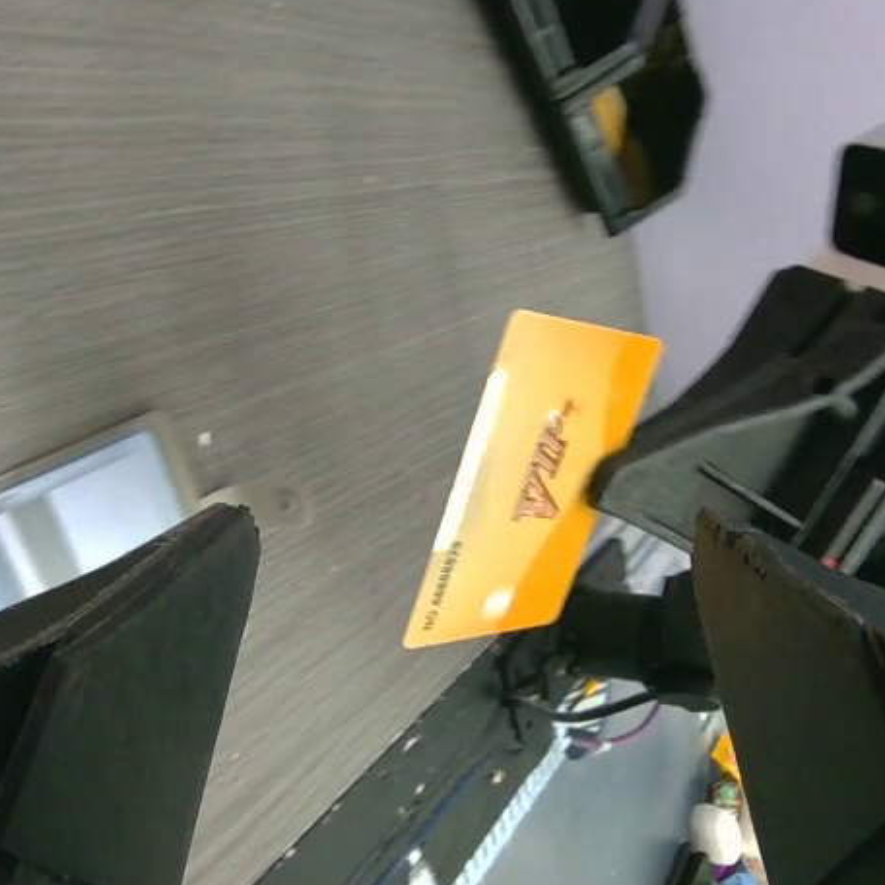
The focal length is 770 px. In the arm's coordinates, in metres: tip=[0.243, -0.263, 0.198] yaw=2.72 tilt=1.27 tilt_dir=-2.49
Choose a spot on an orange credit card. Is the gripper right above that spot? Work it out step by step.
Orange credit card: at (567, 387)
Going straight down, the gripper lands at: (24, 522)
Gap right in the image ~ 0.031 m
Gap up in the image ~ 0.030 m
Image right, in the arm's axes = (cos(yaw), sin(yaw)) = (cos(2.72), sin(2.72)) = (-0.912, 0.409)
Image up, in the arm's axes = (-sin(yaw), cos(yaw)) = (-0.409, -0.912)
Move = gap right * image right + gap up * image up = 0.031 * (-0.912, 0.409) + 0.030 * (-0.409, -0.912) = (-0.041, -0.015) m
New position = tip + move = (0.243, -0.263) + (-0.041, -0.015) = (0.202, -0.278) m
Length of the move = sqrt((-0.041)**2 + (-0.015)**2) = 0.044 m
Lined up (within 0.02 m)? 0.044 >= 0.02, so no
